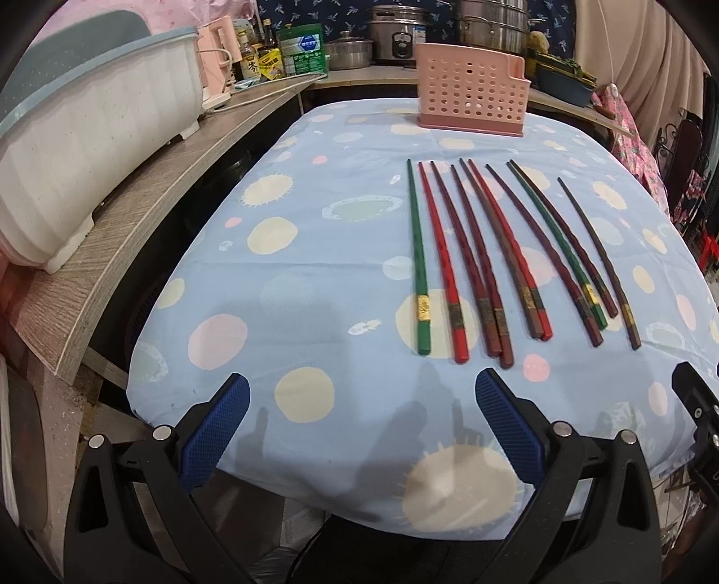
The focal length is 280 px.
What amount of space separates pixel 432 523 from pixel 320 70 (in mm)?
887

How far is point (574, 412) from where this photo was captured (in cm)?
11.8

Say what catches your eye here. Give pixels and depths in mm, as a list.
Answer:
- counter (255, 102): 401 mm
- pink perforated holder (471, 95): 318 mm

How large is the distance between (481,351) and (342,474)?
0.347ft

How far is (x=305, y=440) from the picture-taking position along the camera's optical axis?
0.132 meters

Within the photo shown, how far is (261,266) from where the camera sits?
215 mm

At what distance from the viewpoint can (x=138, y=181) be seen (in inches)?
9.69

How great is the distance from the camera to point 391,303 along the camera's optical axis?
18.2cm

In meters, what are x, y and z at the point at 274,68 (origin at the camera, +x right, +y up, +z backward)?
(-0.315, 0.821, -0.735)

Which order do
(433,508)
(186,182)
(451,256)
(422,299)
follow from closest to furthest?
(433,508), (422,299), (451,256), (186,182)

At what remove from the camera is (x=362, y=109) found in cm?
46.6

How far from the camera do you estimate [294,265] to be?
0.212 metres

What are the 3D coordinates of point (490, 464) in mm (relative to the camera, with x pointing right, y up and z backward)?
(68, -91, -113)

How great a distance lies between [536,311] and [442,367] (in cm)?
7.9

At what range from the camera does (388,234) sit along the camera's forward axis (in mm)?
223

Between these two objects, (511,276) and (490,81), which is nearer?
(511,276)

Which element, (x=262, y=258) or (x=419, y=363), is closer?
(x=419, y=363)

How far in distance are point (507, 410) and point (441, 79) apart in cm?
42.8
